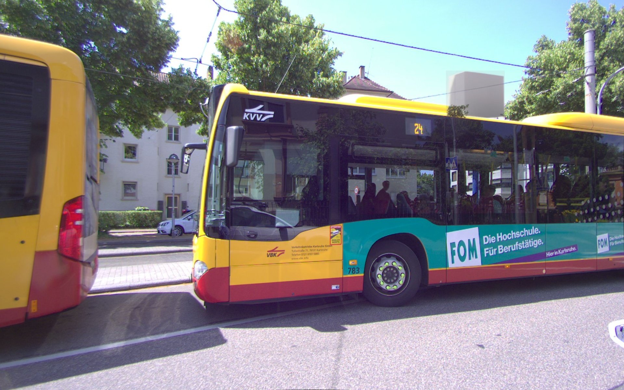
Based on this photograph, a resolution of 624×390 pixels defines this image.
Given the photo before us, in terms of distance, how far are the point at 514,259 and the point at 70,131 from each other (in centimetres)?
638

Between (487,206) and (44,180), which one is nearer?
(44,180)

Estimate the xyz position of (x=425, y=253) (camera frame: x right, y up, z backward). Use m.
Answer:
(1.63, -0.79, -4.69)

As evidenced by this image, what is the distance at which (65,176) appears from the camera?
10.6ft

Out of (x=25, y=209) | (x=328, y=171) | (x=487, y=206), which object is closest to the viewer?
(x=25, y=209)

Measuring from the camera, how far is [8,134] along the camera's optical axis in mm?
3142

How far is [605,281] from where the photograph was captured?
5.97 m

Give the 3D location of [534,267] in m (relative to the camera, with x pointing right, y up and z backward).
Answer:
(3.73, -1.14, -5.43)

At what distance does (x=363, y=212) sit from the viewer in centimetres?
514

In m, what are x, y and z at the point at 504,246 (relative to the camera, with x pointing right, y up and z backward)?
(3.09, -0.76, -5.21)

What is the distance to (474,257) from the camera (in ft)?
16.4

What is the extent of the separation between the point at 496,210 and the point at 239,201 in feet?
15.2

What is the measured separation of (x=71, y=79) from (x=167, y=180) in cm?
2632

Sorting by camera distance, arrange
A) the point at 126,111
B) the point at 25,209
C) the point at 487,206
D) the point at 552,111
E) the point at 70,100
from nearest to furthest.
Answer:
the point at 25,209 → the point at 70,100 → the point at 487,206 → the point at 552,111 → the point at 126,111

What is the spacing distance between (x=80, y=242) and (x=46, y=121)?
127 centimetres

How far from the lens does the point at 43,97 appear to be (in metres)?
3.13

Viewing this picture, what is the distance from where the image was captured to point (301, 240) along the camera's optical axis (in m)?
4.12

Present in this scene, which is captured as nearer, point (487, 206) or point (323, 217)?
point (323, 217)

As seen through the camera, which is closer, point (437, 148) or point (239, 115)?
point (239, 115)

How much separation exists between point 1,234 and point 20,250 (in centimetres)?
21

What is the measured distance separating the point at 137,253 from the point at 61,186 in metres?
7.29

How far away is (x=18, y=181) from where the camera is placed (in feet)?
10.00

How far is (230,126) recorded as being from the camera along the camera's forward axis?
362 cm
